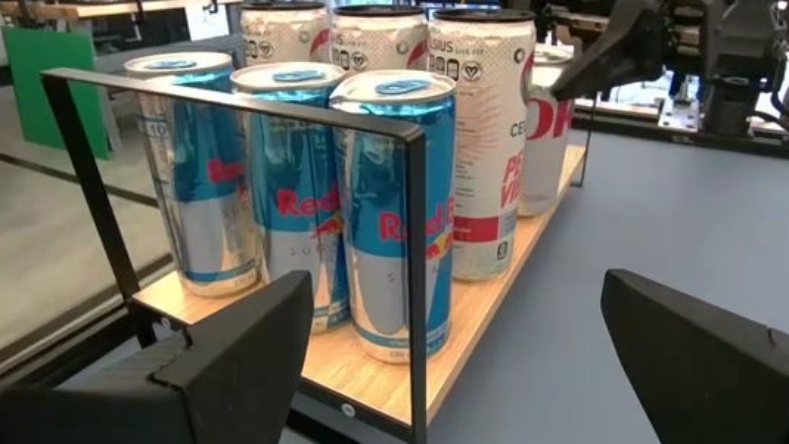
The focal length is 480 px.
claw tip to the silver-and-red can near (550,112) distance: 24.4 centimeters
